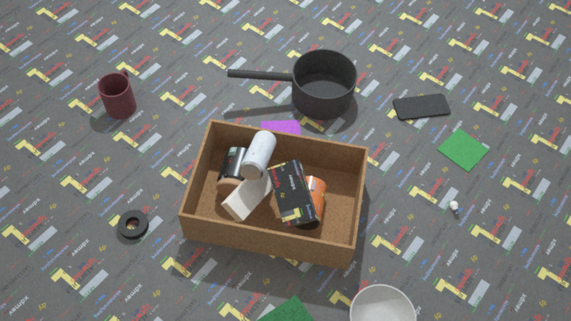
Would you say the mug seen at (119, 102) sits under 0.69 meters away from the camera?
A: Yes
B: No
B
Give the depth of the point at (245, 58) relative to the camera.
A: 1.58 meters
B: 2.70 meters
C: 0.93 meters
A
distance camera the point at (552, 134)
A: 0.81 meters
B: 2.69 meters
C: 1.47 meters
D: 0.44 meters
C
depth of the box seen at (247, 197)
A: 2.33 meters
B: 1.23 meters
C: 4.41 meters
B
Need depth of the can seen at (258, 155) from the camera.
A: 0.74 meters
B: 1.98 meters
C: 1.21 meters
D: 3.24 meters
C
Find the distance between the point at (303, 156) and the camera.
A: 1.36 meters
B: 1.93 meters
A
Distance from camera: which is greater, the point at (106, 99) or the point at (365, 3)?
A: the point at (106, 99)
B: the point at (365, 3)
B
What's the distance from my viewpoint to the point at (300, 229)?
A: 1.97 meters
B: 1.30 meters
B
